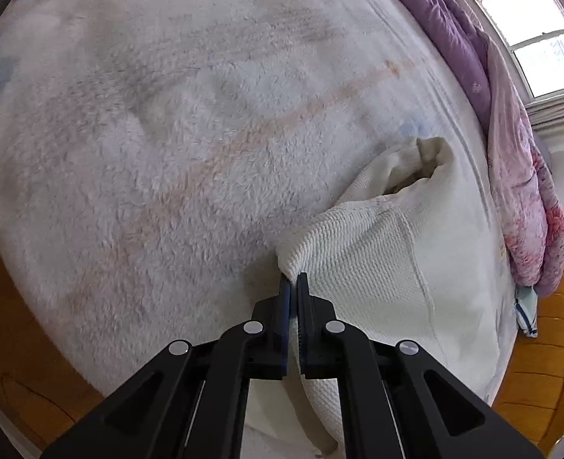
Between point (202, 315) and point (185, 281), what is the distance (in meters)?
0.02

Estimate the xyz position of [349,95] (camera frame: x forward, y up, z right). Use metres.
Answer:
(0.208, 0.135, 0.068)

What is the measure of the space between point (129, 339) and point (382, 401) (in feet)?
0.47

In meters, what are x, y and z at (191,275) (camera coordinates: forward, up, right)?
(0.135, -0.028, -0.055)

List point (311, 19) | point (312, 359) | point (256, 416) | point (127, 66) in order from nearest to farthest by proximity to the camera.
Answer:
point (312, 359)
point (127, 66)
point (256, 416)
point (311, 19)

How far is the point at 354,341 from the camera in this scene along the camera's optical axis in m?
0.07

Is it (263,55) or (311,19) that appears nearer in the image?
(263,55)

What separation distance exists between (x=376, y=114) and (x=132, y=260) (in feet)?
0.86

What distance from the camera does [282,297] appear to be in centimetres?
10.1

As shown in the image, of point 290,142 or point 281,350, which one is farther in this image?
point 290,142

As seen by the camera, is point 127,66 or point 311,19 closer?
point 127,66

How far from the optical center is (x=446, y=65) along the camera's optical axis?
0.41 m

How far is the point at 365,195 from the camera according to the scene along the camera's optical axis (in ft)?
0.59

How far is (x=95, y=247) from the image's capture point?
10.9 centimetres

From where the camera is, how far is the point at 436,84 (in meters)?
0.34

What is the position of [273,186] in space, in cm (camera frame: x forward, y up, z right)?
(16.4, 3.0, -0.6)

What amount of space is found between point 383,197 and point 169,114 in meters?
0.17

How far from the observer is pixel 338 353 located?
0.234 ft

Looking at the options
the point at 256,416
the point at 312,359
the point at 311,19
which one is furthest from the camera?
the point at 311,19

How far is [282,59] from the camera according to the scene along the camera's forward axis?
17.5 centimetres

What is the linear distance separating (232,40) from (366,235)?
0.641ft

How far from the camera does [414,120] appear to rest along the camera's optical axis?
268mm

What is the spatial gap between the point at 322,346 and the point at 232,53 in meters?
0.21
